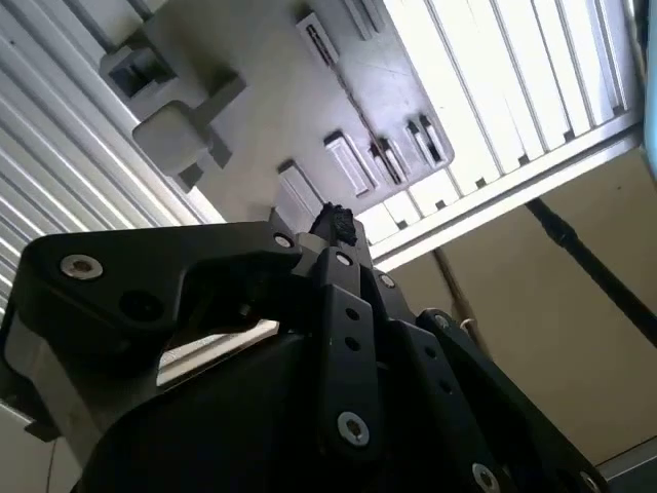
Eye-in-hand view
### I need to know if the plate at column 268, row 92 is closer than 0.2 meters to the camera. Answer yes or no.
no

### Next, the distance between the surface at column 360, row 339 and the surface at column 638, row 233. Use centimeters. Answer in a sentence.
The distance from the surface at column 360, row 339 to the surface at column 638, row 233 is 154.5 centimeters.

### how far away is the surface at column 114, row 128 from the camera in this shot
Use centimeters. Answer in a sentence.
The surface at column 114, row 128 has a depth from the camera of 33.8 centimeters.

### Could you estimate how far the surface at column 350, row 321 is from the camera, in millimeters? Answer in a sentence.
The camera is separated from the surface at column 350, row 321 by 87 millimeters.

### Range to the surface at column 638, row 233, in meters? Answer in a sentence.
The z-distance from the camera to the surface at column 638, row 233 is 1.277 meters.

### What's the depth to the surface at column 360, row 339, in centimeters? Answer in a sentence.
Relative to the camera, the surface at column 360, row 339 sits at a depth of 8.4 centimeters.

